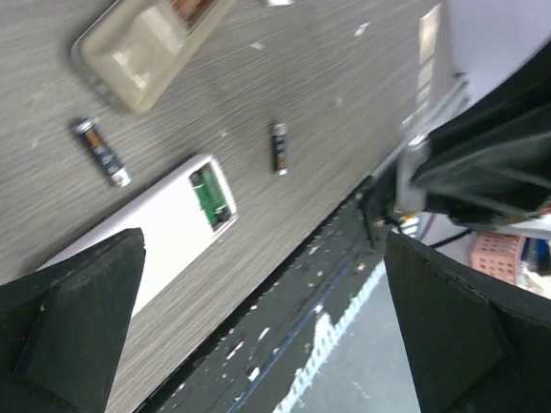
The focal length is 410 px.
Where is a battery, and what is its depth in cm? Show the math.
Location: (86, 130)
Edges: (79, 120), (126, 184)
Size in the image = √((126 − 79)² + (184 − 120)²) = 79 px
Physical size ≈ 4.2 cm
Depth = focal length × physical size / size in the image = 410 × 4.2 / 79 = 21.8 cm
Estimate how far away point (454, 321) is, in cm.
9.1
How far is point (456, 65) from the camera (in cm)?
67.6
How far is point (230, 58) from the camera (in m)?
0.297
